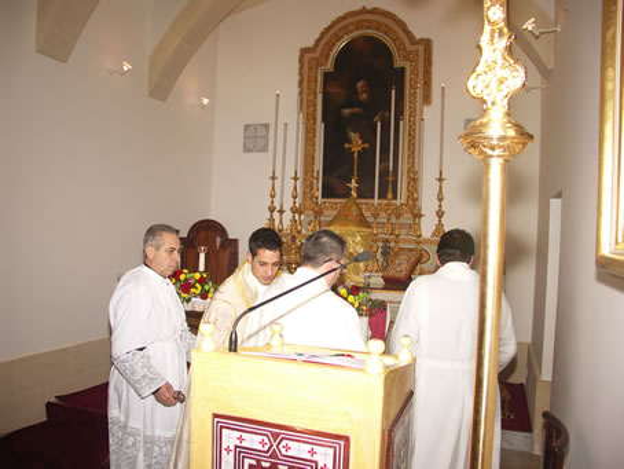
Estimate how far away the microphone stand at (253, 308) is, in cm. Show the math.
Endpoints: (228, 351), (341, 264)
Real span ≈ 40.8 cm
Apparent span = √((341 − 228)² + (351 − 264)²) = 143 px
Focal length ≈ 480 px
Depth = focal length × real span ÷ apparent span = 480 × 40.8 ÷ 143 = 137.0 cm
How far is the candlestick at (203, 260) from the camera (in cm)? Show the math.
Endpoints: (202, 246), (202, 272)
Real span ≈ 25.4 cm
Apparent span = 272 − 246 = 26 px
Depth = focal length × real span ÷ apparent span = 480 × 25.4 ÷ 26 = 468.9 cm
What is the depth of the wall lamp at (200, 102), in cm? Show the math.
Endpoints: (193, 107), (208, 97)
Real span ≈ 26.9 cm
Apparent span = √((208 − 193)² + (107 − 97)²) = 18 px
Depth = focal length × real span ÷ apparent span = 480 × 26.9 ÷ 18 = 717.3 cm
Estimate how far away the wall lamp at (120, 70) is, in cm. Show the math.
Endpoints: (110, 74), (130, 63)
Real span ≈ 25.1 cm
Apparent span = √((130 − 110)² + (74 − 63)²) = 23 px
Depth = focal length × real span ÷ apparent span = 480 × 25.1 ÷ 23 = 523.8 cm
